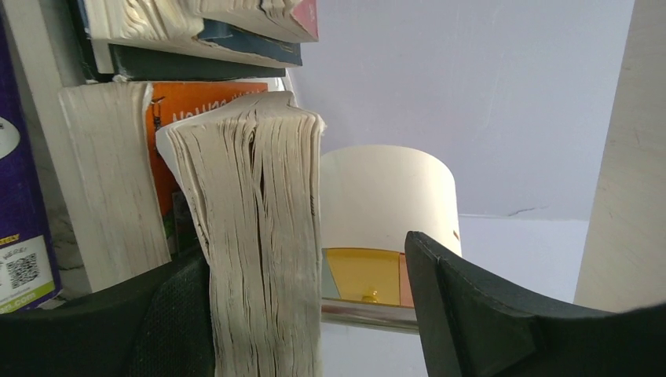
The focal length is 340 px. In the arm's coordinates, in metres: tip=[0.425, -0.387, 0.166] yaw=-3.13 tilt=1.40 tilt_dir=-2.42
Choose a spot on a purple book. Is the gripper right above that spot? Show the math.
Purple book: at (28, 267)
Spot straight below the gripper: (76, 219)
Error right in the image ~ -0.026 m
Error up in the image ~ -0.016 m
Image right, in the arm's axes = (cos(yaw), sin(yaw)) = (cos(-3.13), sin(-3.13)) = (-1.000, -0.012)
Image up, in the arm's axes = (-sin(yaw), cos(yaw)) = (0.012, -1.000)
Move = error right * image right + error up * image up = -0.026 * (-1.000, -0.012) + (-0.016) * (0.012, -1.000) = (0.026, 0.016) m
Goal = tip + move = (0.425, -0.387) + (0.026, 0.016) = (0.451, -0.371) m
Length of the move = sqrt(0.026**2 + 0.016**2) = 0.031 m
Lined up (within 0.02 m)? 0.031 >= 0.02, so no
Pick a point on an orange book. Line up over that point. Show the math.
Orange book: at (181, 100)
Spot straight below the gripper: (76, 219)
Error right in the image ~ -0.011 m (as if seen from straight overhead; perspective puts the point's pixel right of the landing spot)
Error up in the image ~ 0.057 m
Image right, in the arm's axes = (cos(yaw), sin(yaw)) = (cos(-3.13), sin(-3.13)) = (-1.000, -0.012)
Image up, in the arm's axes = (-sin(yaw), cos(yaw)) = (0.012, -1.000)
Move = error right * image right + error up * image up = -0.011 * (-1.000, -0.012) + 0.057 * (0.012, -1.000) = (0.012, -0.057) m
Goal = tip + move = (0.425, -0.387) + (0.012, -0.057) = (0.437, -0.444) m
Length of the move = sqrt(0.012**2 + (-0.057)**2) = 0.058 m
Lined up before the move (within 0.02 m)? 0.058 >= 0.02, so no
